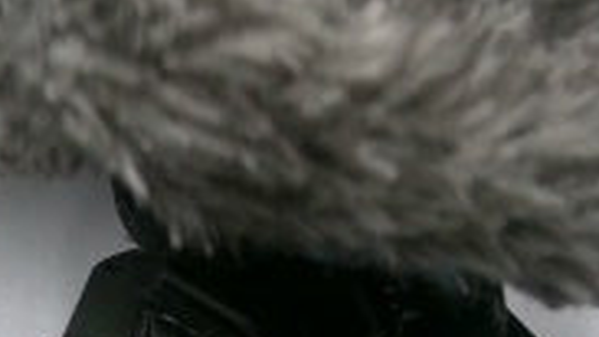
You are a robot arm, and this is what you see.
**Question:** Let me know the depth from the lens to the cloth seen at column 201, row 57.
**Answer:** The cloth seen at column 201, row 57 sits about 5.0 centimeters away.

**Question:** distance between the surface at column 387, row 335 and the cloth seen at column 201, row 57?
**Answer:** 3.9 centimeters or so.

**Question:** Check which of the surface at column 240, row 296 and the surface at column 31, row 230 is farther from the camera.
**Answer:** It's the surface at column 31, row 230.

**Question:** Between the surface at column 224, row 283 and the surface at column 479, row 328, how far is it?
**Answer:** Straight line: 2.6 centimeters.

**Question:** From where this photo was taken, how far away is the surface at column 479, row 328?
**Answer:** 7.1 centimeters or so.

